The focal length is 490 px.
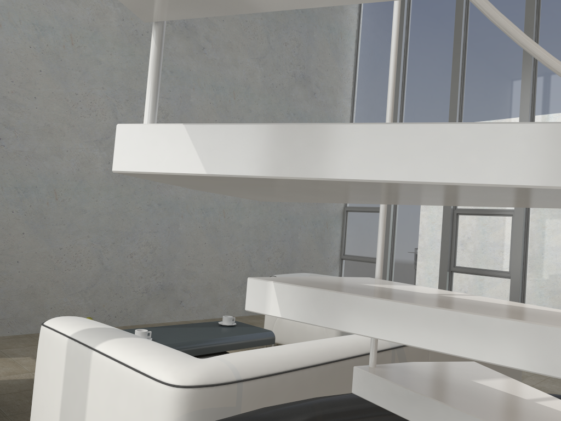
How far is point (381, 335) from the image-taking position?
0.71 meters

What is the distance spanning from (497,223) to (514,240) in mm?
347

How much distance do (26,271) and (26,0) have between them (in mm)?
2438

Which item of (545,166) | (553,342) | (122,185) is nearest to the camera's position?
(545,166)

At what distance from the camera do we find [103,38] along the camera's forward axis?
4.90m

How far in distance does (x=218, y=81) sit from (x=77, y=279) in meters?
2.82

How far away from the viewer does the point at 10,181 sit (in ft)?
14.2

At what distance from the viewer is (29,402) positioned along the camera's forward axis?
2.82 metres

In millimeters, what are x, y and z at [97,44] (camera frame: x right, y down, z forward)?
(-1829, -1659, 4848)

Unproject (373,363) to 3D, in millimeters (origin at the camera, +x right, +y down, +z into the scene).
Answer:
(210, 345, 1097)

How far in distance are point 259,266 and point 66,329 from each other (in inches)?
190

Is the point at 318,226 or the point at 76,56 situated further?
the point at 318,226

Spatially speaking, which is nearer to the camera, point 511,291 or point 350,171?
point 350,171

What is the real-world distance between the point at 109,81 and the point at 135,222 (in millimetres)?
1466

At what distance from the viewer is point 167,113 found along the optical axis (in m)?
5.44

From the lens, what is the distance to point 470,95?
6546 mm

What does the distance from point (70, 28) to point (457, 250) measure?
5.25m

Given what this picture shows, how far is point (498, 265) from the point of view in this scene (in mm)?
6093

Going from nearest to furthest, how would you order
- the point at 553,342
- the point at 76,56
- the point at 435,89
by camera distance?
the point at 553,342
the point at 76,56
the point at 435,89

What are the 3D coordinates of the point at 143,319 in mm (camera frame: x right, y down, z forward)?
(-1491, 1188, 5279)

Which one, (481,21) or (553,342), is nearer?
(553,342)

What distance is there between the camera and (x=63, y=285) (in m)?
4.66

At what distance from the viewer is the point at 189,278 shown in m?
5.70
